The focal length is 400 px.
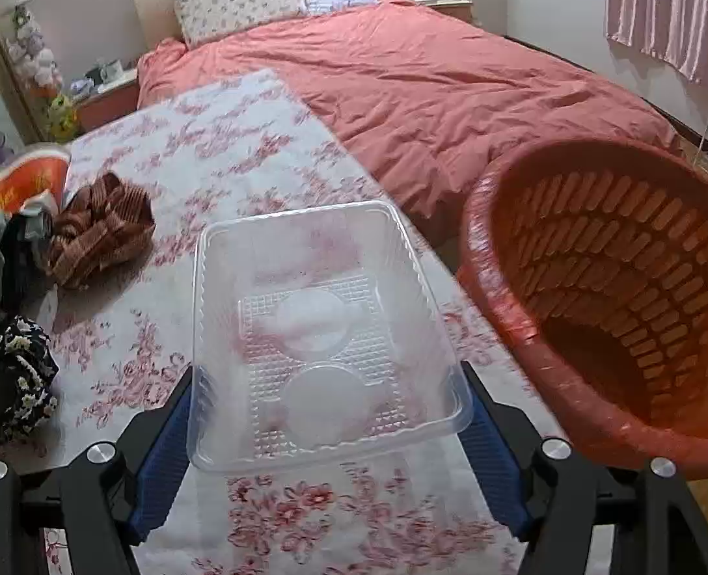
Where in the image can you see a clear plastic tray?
[325, 339]

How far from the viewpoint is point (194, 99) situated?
1.269ft

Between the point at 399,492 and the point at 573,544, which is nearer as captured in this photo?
the point at 573,544

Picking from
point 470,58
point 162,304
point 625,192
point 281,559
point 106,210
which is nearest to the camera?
point 281,559

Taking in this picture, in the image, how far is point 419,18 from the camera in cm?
148.9

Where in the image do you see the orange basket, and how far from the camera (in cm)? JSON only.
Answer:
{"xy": [638, 313], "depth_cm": 32.3}

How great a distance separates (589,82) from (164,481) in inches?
49.73

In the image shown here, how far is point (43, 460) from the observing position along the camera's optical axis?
0.13 m

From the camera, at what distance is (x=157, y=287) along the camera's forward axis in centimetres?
19.4

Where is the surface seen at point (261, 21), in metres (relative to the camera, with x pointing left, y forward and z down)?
(0.451, 1.650, -1.332)

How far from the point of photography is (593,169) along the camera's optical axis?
27.8 cm

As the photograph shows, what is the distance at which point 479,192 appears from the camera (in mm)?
237

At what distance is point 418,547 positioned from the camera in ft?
0.35

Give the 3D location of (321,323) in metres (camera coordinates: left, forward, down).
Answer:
(0.011, 0.143, 0.013)

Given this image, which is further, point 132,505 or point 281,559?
point 281,559

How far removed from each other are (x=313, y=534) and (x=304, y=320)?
76 mm

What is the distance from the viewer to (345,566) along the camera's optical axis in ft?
0.34

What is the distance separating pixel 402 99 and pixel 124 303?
872 millimetres

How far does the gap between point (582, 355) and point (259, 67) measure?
52.06 inches
